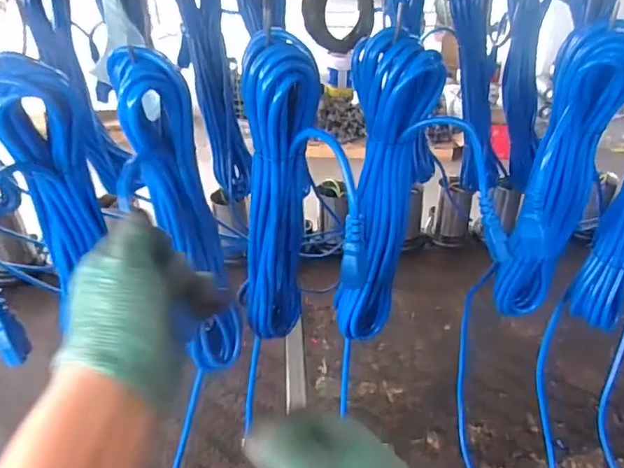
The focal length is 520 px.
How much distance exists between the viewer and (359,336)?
0.625 meters

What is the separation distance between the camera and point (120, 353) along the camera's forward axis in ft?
1.015

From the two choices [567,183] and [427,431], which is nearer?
[567,183]

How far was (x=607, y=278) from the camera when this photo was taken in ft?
1.953

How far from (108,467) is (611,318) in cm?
57.0

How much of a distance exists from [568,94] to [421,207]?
896mm

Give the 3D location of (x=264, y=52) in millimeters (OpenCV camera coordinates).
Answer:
(-36, -143, 412)

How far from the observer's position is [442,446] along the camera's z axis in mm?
865

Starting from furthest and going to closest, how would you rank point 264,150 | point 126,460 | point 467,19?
point 467,19, point 264,150, point 126,460

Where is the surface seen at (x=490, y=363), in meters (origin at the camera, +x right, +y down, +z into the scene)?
(0.352, 0.256, 1.005)

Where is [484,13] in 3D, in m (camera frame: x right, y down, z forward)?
(0.266, -0.340, 0.775)

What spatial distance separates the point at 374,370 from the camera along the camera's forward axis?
100.9 cm

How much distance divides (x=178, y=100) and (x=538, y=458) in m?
0.781

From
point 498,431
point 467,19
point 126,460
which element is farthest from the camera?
point 498,431

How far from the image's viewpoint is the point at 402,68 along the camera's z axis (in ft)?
1.393

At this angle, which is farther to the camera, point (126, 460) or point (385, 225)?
point (385, 225)

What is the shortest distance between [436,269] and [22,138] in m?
1.124

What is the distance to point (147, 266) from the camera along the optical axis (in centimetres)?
34.4

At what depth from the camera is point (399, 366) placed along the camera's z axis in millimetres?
1018

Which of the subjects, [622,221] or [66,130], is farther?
[622,221]

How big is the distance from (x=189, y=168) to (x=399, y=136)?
0.192 metres

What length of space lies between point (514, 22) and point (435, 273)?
0.735m

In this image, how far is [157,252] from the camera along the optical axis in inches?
14.45
